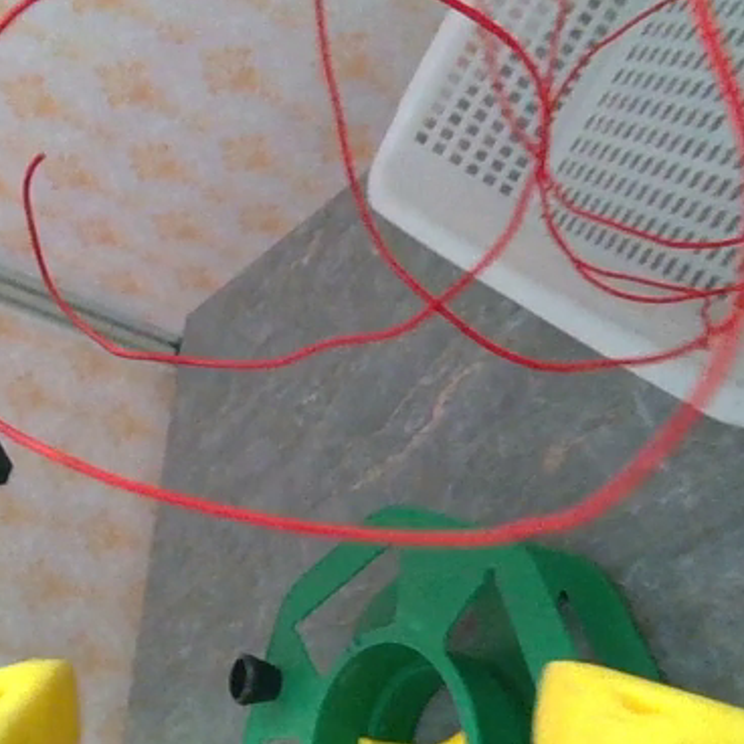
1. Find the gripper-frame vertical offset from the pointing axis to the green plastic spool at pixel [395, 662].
25.6 centimeters down
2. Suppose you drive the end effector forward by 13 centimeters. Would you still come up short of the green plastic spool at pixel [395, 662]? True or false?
true
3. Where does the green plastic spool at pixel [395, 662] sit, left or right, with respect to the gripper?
right
